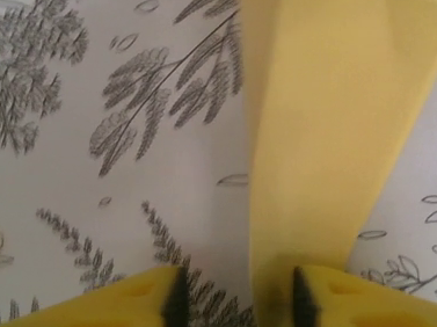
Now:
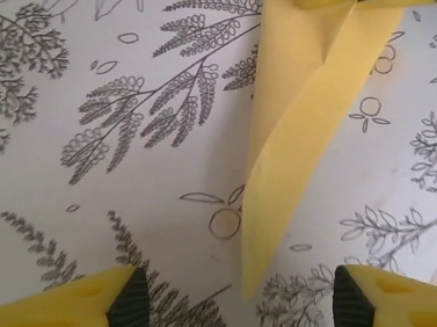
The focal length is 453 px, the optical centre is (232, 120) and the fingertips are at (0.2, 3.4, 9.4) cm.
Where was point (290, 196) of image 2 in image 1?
[350, 174]
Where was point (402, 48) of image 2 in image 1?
out of view
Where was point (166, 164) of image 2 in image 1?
[198, 144]
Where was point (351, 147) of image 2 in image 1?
[430, 101]
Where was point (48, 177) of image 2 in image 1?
[77, 170]
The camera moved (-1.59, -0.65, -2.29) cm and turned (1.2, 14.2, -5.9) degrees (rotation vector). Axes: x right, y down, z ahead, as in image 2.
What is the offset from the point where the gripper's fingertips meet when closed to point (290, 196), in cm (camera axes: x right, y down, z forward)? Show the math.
In image 1: (350, 174)
Lens distortion: small
Without the rotation = (350, 174) rotated by (-1.2, -14.2, 5.9) degrees = (229, 188)
Disparity in x = 229 - 290 = -61 px
Pixels from centre = 229 - 232 = -3 px
Depth = (focal length * move right - pixels from centre * move ahead) / disparity = (453 * (-1.59) - (-3) * (-2.29)) / (-61) = (-720.27 - 6.87) / (-61) = -727.14 / (-61) = 11.9 cm
Right of the camera = (x - centre x) * depth / focal length = (290 - 232) * 11.9 / 453 = 1.5 cm
Down from the camera = (y - centre y) * depth / focal length = (196 - 120) * 11.9 / 453 = 2.0 cm
Offset = (right, down, depth) - fingertips = (1.5, 2.0, 11.9) - (0.2, 3.4, 9.4) = (1.3, -1.4, 2.5) cm
Would closing now pinch that exact spot? no
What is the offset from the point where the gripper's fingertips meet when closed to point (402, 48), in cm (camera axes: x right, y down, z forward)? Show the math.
In image 1: out of view, so can't triangulate
Depth by eye ~ 13.1 cm
Right of the camera = (x - centre x) * depth / focal length = (402 - 232) * 13.1 / 453 = 4.9 cm
Down from the camera = (y - centre y) * depth / focal length = (48 - 120) * 13.1 / 453 = -2.1 cm
Offset = (right, down, depth) - fingertips = (4.9, -2.1, 13.1) - (0.2, 3.4, 9.4) = (4.7, -5.5, 3.7) cm
Would closing now pinch that exact spot? no
